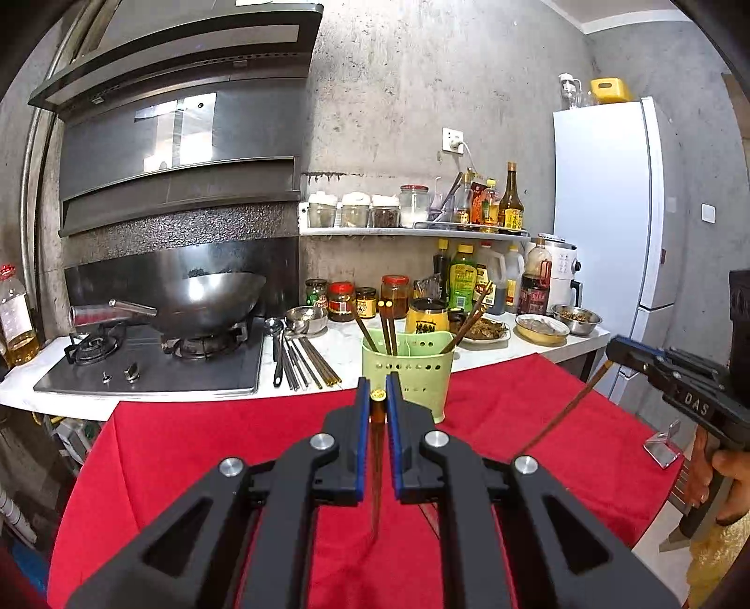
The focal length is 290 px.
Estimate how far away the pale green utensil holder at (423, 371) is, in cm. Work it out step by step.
True size: about 13.0 cm
Opposite edges: (363, 375), (449, 377)
Size in pixels = sqrt((449 - 363)^2 + (377 - 375)^2) = 86 px
Distance = focal length * true size / size in pixels = 290 * 13.0 / 86 = 43.8 cm
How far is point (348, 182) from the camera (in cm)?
81.8
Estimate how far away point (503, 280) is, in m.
0.961
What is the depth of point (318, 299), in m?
0.848
